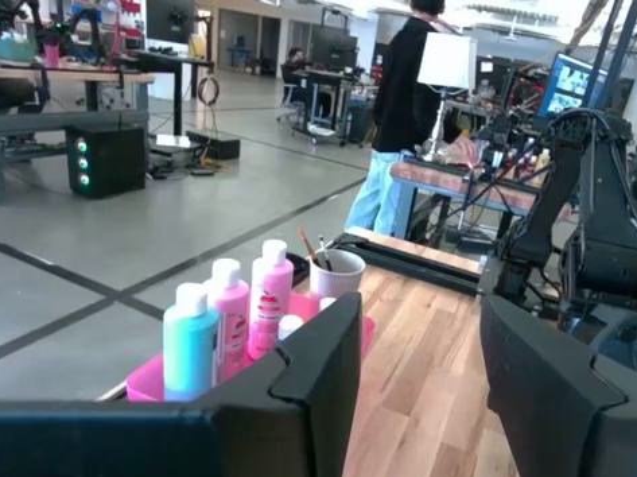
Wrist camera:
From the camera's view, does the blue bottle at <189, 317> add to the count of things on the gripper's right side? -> no
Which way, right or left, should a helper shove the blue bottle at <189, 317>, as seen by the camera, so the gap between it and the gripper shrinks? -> right
